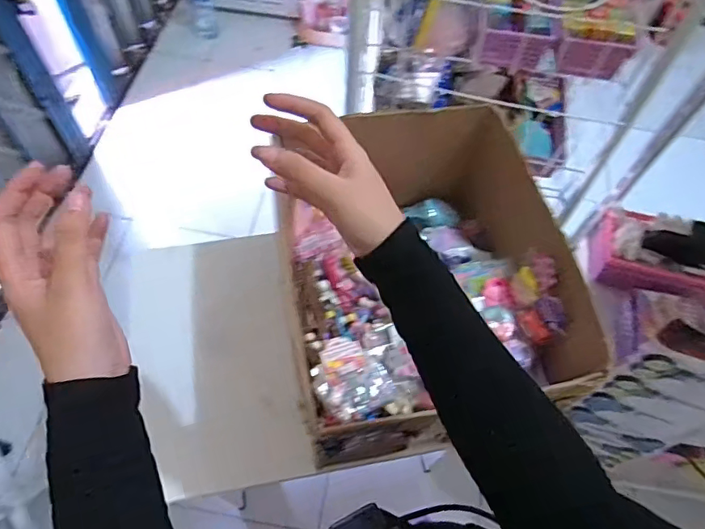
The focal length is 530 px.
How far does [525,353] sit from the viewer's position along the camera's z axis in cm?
65.6

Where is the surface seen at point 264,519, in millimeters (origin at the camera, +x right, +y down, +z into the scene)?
(-212, 617, 1275)

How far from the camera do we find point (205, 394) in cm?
79.0

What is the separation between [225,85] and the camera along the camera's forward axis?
1.97 metres

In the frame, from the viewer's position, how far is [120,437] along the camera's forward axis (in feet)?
1.16

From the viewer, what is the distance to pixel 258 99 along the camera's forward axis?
191.6cm

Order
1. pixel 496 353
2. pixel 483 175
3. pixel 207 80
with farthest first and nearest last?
pixel 207 80
pixel 483 175
pixel 496 353

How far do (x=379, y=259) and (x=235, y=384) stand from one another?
48.6 centimetres

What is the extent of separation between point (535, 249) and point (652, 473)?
94.4cm

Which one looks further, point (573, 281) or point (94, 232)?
point (573, 281)

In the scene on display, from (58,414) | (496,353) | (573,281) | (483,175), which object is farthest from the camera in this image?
(483,175)

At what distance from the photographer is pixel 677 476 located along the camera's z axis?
1248 mm

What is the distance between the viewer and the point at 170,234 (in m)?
1.69

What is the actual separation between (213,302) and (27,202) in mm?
469

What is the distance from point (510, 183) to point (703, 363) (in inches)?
12.15

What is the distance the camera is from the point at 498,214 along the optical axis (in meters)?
0.77

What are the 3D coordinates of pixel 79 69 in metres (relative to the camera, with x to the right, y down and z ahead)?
(-0.997, -0.710, 1.925)

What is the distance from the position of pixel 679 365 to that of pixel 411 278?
0.40 metres

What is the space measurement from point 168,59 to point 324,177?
191.1 centimetres

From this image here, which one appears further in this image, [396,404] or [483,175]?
[483,175]

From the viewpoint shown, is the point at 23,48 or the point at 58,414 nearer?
the point at 58,414

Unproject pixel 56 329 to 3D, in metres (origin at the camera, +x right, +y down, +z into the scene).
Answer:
(-0.181, 0.040, 0.323)

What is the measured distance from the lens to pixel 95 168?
176.8 centimetres
